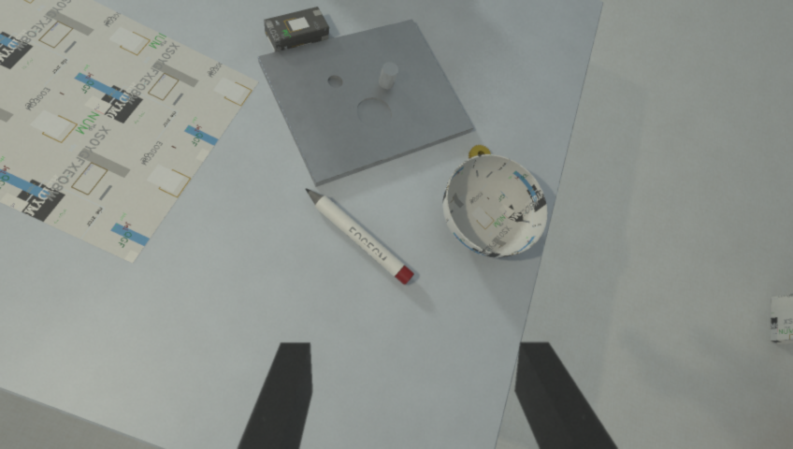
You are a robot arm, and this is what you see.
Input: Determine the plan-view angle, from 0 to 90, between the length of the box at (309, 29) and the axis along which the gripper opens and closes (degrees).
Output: 28
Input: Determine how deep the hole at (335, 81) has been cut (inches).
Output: 0.2
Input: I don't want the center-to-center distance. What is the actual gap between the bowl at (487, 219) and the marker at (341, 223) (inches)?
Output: 2.0
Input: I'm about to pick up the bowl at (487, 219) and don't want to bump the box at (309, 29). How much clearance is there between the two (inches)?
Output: 8.1
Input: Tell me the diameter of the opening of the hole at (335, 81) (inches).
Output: 0.6
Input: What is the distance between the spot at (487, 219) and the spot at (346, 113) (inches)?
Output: 7.0
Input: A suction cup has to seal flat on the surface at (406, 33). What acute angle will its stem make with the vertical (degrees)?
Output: 0
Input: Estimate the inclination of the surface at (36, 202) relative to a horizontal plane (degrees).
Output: 0
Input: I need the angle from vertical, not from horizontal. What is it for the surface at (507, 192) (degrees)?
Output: 38
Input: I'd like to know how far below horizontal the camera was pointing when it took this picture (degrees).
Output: 68
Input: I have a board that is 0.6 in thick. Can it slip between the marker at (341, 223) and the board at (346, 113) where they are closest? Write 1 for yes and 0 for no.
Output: 0
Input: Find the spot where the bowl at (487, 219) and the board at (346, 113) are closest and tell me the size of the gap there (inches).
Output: 2.0
